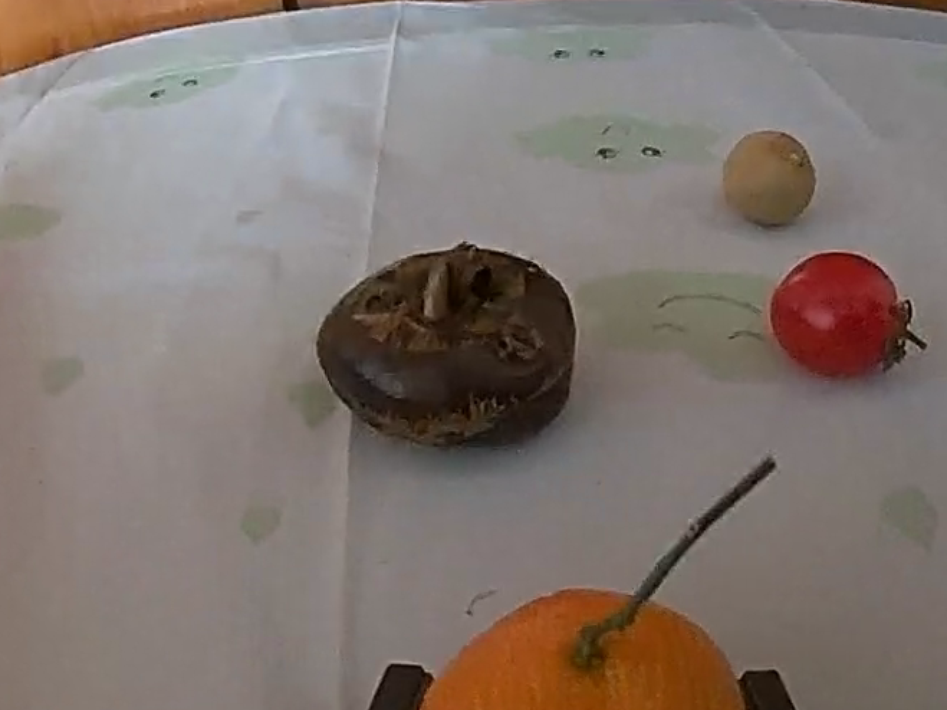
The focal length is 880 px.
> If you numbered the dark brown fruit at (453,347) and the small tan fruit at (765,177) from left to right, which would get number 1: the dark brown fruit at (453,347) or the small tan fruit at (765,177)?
the dark brown fruit
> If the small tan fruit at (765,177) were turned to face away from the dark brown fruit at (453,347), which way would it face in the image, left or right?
right
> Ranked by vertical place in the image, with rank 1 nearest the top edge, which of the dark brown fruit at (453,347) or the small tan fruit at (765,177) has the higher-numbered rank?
the dark brown fruit
